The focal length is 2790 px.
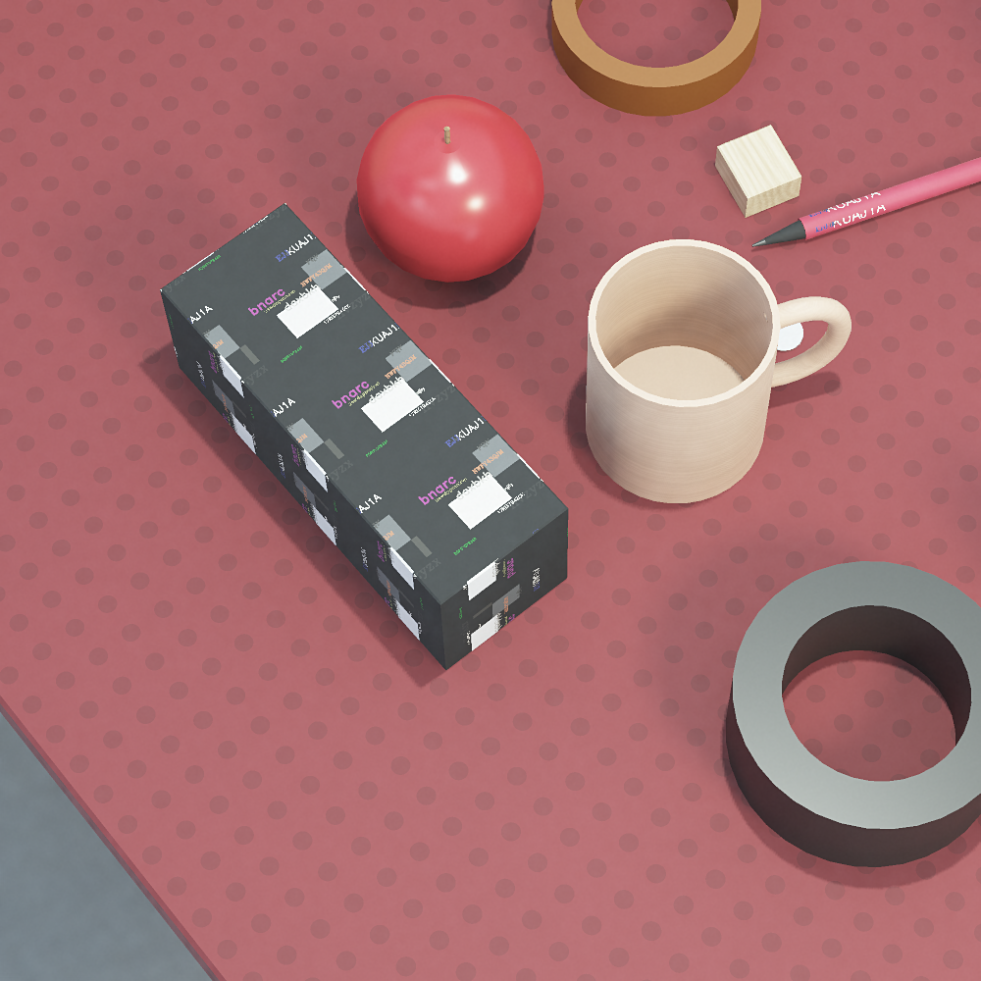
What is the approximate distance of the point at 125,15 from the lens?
1.33 m

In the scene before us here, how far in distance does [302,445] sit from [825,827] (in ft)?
0.86

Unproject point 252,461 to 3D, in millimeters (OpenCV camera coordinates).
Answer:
(-104, -13, 1225)

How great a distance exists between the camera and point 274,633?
46.84 inches

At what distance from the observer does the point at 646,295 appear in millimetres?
1196

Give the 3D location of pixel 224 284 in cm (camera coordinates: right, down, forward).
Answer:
(-11.3, -8.7, 118.2)

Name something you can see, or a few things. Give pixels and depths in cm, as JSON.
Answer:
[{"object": "box", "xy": [368, 435], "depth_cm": 115.0}]

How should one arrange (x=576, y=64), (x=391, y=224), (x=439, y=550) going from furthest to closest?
1. (x=576, y=64)
2. (x=391, y=224)
3. (x=439, y=550)

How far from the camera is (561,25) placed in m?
1.29

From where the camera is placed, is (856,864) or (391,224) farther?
(391,224)

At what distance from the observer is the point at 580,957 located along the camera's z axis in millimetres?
1126

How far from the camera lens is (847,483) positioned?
1216 millimetres

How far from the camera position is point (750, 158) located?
1267 mm

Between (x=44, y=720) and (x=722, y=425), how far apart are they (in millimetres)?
310

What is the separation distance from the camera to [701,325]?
122.1 cm

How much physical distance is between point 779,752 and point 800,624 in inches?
2.22

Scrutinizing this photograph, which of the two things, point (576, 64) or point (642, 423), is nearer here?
point (642, 423)

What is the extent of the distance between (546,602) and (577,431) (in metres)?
0.08
